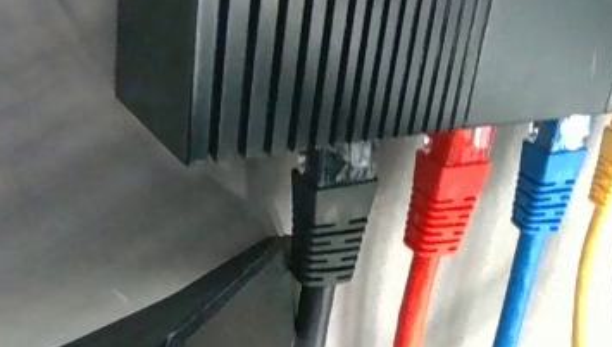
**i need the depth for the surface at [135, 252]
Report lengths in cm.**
I'd estimate 13.9 cm.

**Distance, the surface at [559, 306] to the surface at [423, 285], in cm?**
About 8.4 cm, straight-line.

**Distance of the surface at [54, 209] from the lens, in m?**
It's about 0.128 m away.

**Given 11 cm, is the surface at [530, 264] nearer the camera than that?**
no

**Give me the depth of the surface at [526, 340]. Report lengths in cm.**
It's 21.8 cm away.

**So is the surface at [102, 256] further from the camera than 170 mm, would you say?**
no

